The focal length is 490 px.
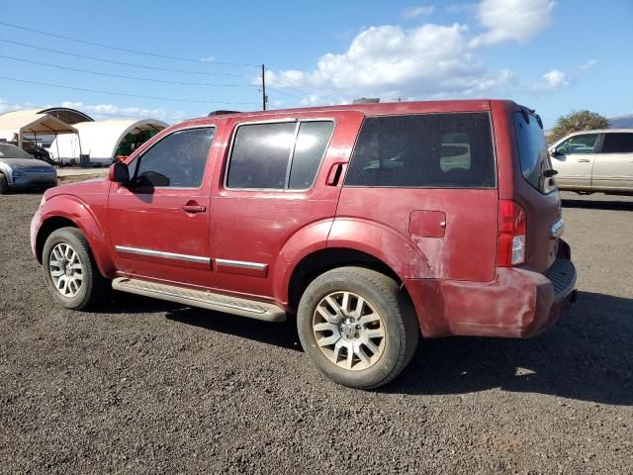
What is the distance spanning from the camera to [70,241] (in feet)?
15.5

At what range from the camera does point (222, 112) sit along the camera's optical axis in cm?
431

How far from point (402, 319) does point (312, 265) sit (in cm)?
78

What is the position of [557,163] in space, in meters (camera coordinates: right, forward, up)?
(6.01, 12.26, 1.84)

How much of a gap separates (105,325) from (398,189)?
9.82 feet

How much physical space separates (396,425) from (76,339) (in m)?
2.79

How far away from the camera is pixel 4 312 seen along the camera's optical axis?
15.6ft

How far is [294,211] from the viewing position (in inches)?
138

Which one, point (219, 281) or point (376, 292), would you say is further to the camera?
point (219, 281)

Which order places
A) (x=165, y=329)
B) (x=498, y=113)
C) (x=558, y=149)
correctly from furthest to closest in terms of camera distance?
(x=558, y=149)
(x=165, y=329)
(x=498, y=113)

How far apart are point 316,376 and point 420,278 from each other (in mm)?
1087

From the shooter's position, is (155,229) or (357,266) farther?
(155,229)

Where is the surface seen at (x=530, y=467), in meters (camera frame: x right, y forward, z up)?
(1.09, 2.50, -1.17)

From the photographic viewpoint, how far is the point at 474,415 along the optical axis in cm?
300

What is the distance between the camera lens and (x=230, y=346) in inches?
158

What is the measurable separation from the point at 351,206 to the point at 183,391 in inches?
65.8

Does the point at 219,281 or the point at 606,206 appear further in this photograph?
the point at 606,206

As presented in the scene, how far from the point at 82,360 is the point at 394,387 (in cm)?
234

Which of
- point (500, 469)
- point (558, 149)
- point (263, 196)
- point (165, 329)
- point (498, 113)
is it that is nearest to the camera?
point (500, 469)

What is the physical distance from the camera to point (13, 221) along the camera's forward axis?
10.5 meters

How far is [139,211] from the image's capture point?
4289 mm

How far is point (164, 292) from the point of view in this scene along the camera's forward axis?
167 inches

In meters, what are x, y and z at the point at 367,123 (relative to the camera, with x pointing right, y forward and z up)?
(0.35, 3.41, 0.79)
